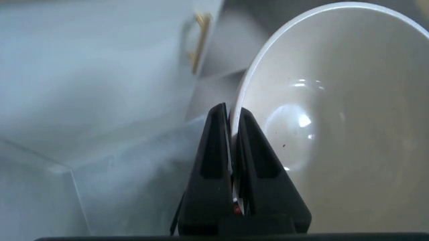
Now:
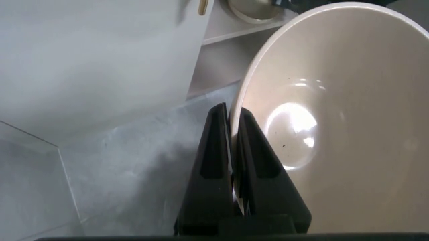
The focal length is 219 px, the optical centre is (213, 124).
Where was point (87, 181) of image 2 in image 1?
[95, 197]
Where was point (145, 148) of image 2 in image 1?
[148, 165]
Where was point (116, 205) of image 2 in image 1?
[121, 219]
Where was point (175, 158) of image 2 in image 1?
[175, 174]
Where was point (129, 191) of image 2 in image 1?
[133, 205]
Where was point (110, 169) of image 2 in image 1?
[116, 185]
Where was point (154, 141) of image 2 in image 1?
[156, 159]
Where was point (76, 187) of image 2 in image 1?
[85, 202]
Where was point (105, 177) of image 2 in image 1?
[111, 193]
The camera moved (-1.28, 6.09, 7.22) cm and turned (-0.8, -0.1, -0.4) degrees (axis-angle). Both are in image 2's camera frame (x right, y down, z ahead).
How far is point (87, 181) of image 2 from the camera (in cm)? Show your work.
Match in image 1: (95, 197)
Lens distortion: small
With the camera's turn undone = (95, 197) rotated by (0.8, 0.1, 0.4) degrees = (96, 193)
Disparity in y = 193 - 181 = 12 px
Pixels from centre = 193 - 124 = 69 px
Depth = (focal length · move down - pixels from centre · move ahead) / disparity = (219 · 6.09 - 69 · 7.22) / 12 = (1333.71 - 498.18) / 12 = 835.53 / 12 = 69.6 cm
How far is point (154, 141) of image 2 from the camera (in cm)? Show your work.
Match in image 1: (156, 159)
Lens distortion: small
With the camera's turn undone = (156, 159) rotated by (0.8, 0.1, 0.4) degrees = (156, 155)
Disparity in y = 155 - 141 = 14 px
Pixels from centre = 155 - 124 = 31 px
Depth = (focal length · move down - pixels from centre · move ahead) / disparity = (219 · 6.09 - 31 · 7.22) / 14 = (1333.71 - 223.82) / 14 = 1109.89 / 14 = 79.3 cm
